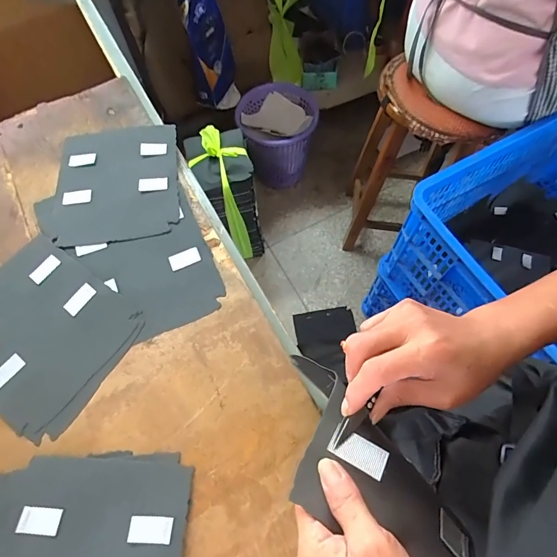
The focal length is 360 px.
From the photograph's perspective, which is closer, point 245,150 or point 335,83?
point 245,150

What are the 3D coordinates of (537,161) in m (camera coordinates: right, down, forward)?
(0.612, -0.276, 0.851)

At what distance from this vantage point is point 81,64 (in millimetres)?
959

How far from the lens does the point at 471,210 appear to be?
916 mm

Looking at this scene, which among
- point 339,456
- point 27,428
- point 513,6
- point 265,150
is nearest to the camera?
point 339,456

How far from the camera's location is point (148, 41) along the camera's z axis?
1.390 meters

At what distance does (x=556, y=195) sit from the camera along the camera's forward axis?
3.229 feet

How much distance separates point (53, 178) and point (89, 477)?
0.402 m

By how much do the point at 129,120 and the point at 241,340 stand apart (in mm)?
408

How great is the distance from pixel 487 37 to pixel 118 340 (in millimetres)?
765

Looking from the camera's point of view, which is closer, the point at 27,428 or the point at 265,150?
the point at 27,428

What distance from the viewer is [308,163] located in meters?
1.427

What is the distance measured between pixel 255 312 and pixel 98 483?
0.225 m

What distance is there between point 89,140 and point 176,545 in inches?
21.14

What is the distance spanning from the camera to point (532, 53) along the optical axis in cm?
59.1

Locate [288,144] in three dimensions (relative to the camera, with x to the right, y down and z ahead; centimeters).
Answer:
(3.4, -44.5, 119.2)

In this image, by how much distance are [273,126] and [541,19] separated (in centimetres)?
96.2

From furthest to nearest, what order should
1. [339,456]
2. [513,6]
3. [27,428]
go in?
[513,6] > [27,428] > [339,456]

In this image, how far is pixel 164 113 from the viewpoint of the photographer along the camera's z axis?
1591 millimetres

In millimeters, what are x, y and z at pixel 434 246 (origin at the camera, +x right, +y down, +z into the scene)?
(297, -61, 686)

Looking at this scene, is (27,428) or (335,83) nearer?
(27,428)

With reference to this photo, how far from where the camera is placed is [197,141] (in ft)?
3.385

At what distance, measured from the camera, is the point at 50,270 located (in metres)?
0.445
